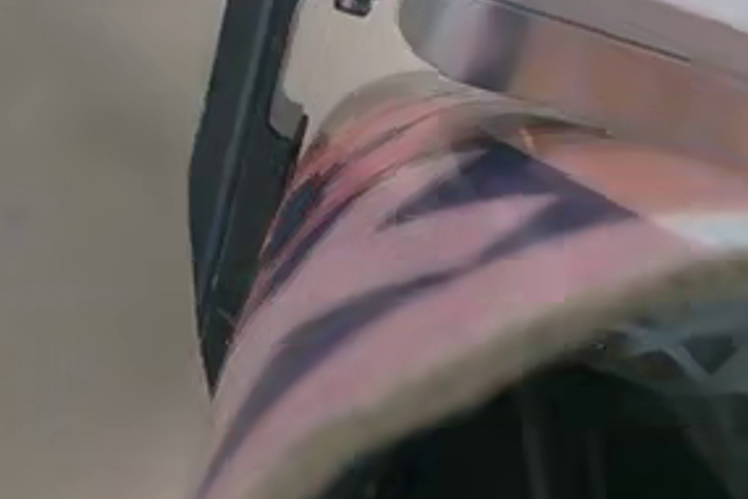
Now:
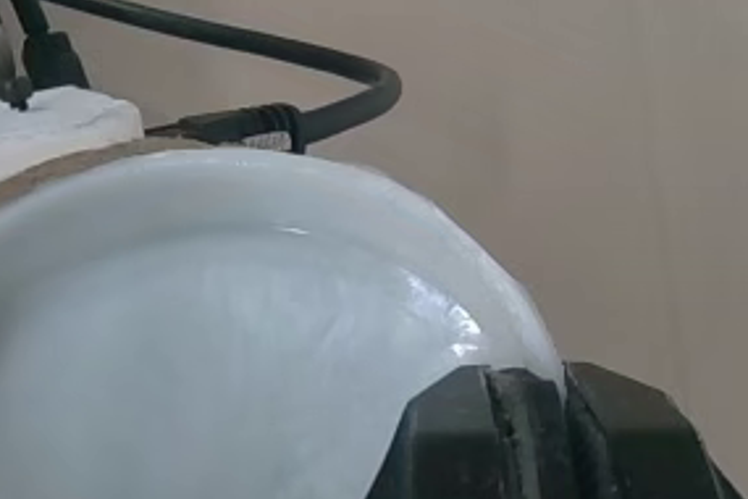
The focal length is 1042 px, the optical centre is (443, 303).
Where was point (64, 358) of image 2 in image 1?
moved
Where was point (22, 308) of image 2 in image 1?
moved
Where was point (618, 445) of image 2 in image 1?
on the gripper
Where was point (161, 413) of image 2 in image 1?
out of view
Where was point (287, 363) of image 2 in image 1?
out of view
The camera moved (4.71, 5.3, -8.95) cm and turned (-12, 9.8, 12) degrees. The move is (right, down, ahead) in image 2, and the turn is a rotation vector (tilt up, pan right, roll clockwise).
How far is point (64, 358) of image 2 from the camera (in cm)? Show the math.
In image 1: it moved, so can't triangulate
Depth by eye ≈ 10.0 cm
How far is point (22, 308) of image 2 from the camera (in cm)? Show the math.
In image 1: it moved, so can't triangulate
Depth by eye ≈ 9.8 cm
